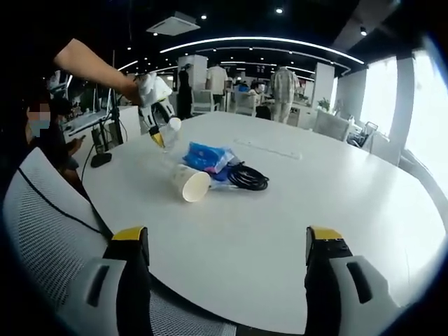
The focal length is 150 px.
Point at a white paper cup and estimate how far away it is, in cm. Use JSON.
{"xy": [190, 183], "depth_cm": 30.5}
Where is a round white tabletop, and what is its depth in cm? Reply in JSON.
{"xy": [294, 203], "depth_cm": 33.3}
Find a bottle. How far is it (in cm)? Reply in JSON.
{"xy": [168, 130], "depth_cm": 35.6}
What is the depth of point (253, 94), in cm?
235.3
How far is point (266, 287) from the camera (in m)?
0.163
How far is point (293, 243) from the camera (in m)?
0.233
